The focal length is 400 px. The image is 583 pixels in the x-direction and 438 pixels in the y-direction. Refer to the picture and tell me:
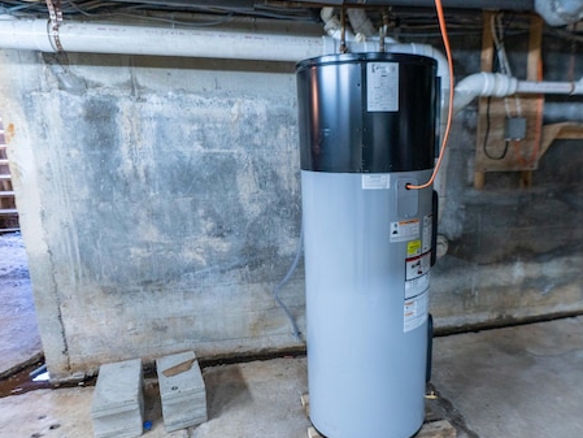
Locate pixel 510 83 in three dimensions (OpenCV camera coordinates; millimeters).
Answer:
(1215, -742, 2249)

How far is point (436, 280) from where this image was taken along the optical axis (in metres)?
2.61

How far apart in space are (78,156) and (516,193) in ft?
8.63

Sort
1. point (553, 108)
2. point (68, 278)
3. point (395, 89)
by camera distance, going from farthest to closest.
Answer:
point (553, 108) → point (68, 278) → point (395, 89)

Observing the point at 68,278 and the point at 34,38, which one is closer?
the point at 34,38

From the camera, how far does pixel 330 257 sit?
4.91ft

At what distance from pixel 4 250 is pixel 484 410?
5.43 meters

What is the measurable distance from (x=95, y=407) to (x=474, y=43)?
276cm

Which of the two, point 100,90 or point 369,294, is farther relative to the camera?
point 100,90

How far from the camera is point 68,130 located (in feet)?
6.71

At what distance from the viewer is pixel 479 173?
254 cm

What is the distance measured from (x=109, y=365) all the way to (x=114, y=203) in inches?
33.2

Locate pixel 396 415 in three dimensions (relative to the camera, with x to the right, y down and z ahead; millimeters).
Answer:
(424, 792, 1574)

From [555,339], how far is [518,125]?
138cm

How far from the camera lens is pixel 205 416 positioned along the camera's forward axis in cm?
185

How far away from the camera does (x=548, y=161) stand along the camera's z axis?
105 inches

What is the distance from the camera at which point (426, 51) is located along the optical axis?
2.05 metres

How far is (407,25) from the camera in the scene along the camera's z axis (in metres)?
2.21

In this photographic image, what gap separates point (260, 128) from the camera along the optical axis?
2.22 m

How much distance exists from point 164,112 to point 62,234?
0.83m

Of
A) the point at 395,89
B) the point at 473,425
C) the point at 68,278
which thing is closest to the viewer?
the point at 395,89

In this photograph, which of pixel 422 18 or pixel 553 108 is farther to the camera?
pixel 553 108

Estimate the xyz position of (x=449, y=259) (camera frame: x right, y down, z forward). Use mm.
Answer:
(1038, 268, 2605)
